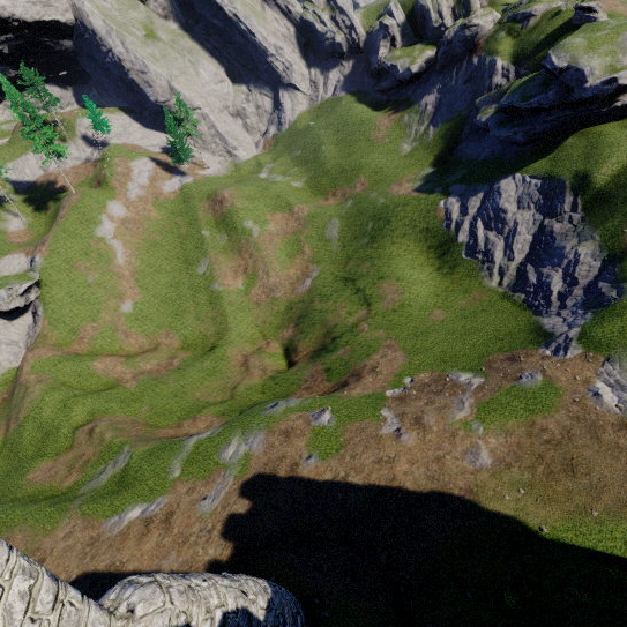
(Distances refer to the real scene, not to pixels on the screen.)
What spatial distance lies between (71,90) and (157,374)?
70207mm

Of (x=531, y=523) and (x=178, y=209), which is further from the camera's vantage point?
(x=178, y=209)

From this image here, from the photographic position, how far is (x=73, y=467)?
29.0 metres

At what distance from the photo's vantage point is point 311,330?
137 ft

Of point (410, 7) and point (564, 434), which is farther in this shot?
point (410, 7)

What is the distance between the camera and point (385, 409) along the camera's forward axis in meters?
25.4

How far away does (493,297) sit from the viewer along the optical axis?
3569 cm

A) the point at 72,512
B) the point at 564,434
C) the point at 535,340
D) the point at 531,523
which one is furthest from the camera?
the point at 535,340

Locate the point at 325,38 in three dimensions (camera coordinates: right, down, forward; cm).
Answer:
(189, -4958, 6844)

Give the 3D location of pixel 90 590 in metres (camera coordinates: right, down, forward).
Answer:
(-12.40, 15.41, 19.44)

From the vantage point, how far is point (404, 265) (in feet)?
140

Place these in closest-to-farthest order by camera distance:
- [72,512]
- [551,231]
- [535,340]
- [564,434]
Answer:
[564,434]
[72,512]
[535,340]
[551,231]

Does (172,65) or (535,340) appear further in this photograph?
(172,65)

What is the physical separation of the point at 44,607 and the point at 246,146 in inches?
2987

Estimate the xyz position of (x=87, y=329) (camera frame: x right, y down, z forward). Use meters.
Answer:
(-28.16, 2.05, 44.30)

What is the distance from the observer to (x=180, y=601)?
367 inches

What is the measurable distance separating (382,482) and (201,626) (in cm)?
1296

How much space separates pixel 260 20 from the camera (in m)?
68.4

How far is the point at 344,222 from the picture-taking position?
5121cm

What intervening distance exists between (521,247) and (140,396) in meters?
40.3

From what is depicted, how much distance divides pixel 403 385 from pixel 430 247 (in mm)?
20903

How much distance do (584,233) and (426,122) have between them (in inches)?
1302

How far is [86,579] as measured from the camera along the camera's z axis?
65.7 ft
